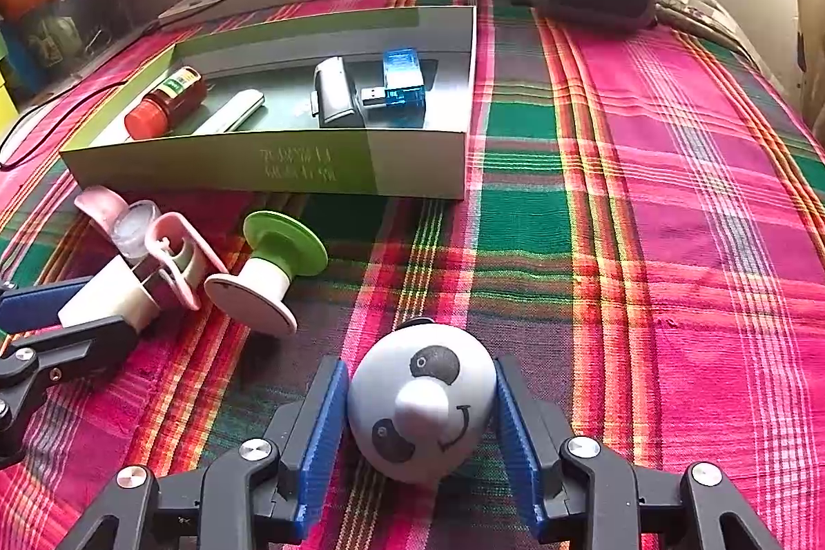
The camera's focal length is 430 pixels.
If the green box at [406, 154] marks the destination, how far should the white panda-face ball at [422, 394] travel left/right, up/down and forward/back as the camera sees it? Report lengths in millimeters. A rough figure will do.
left: 5 millimeters; up: 74 millimeters; forward: 60 millimeters
In terms of width, is the white panda-face ball at [422, 394] smaller than 20 millimeters?
no
